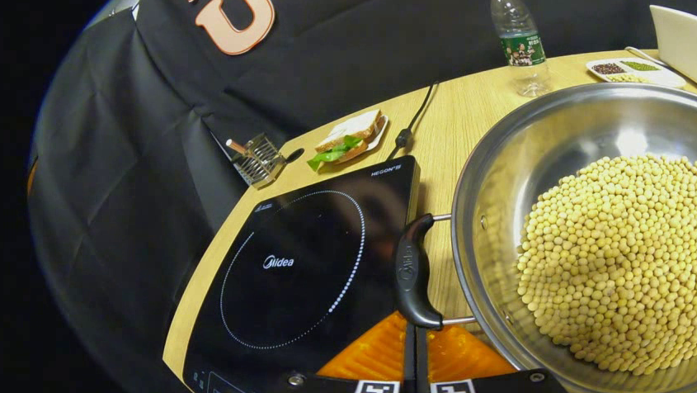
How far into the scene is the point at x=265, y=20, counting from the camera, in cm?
It's 53.8cm away.
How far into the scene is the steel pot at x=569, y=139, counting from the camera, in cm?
It's 16.7cm away.
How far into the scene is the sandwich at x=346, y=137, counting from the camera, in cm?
It's 41.0cm away.
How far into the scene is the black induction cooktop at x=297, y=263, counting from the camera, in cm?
It's 22.1cm away.
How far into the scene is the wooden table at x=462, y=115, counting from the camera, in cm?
It's 37.8cm away.
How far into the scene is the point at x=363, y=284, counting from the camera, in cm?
It's 17.0cm away.
